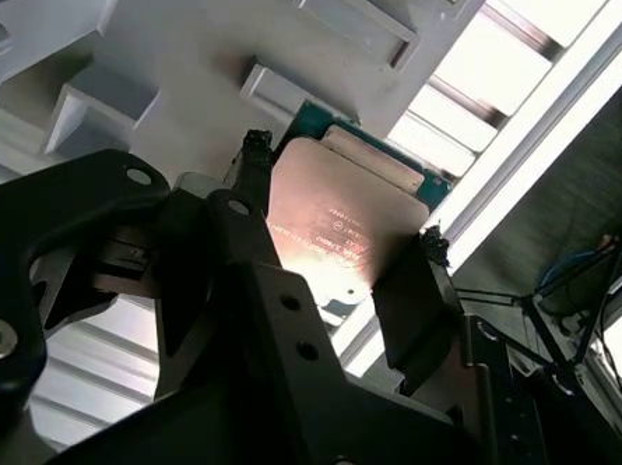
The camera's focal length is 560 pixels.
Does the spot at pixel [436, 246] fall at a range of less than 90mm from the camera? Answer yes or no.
No.
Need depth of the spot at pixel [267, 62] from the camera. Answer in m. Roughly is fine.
0.26m from the camera.
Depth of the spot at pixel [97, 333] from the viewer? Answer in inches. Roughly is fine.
I'd say 14in.
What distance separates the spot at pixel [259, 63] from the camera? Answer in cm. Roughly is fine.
The depth is 26cm.
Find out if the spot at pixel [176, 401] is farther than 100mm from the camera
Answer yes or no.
No.
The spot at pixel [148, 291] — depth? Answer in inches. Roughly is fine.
4in or so.
